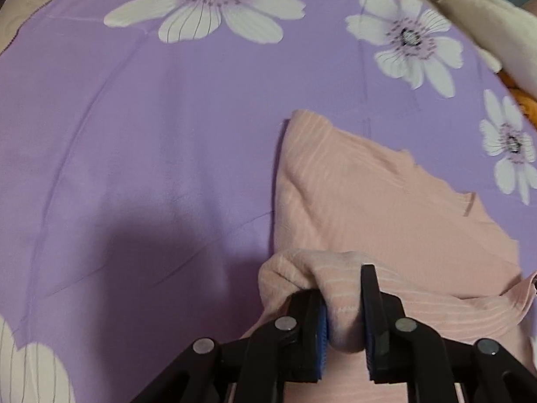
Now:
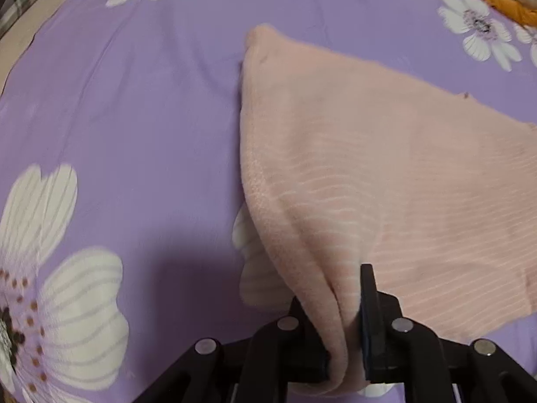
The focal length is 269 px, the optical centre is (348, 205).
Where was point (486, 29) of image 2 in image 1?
[517, 149]
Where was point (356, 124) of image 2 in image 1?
hidden
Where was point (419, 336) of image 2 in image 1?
on the gripper
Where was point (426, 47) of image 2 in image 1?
[464, 188]
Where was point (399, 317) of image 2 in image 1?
on the gripper
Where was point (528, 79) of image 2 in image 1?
out of view
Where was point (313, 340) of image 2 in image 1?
on the gripper
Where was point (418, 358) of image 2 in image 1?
on the gripper
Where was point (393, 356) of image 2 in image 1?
on the gripper
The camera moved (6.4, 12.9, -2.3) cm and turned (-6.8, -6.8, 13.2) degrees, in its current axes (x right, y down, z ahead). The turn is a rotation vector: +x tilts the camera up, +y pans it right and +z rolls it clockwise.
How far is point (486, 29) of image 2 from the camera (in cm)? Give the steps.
In image 1: (517, 149)
Lens distortion: too large to triangulate
Depth by eye ≈ 43.6 cm
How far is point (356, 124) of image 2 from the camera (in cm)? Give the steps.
In image 1: hidden, so can't triangulate
Depth by eye ≈ 18.8 cm
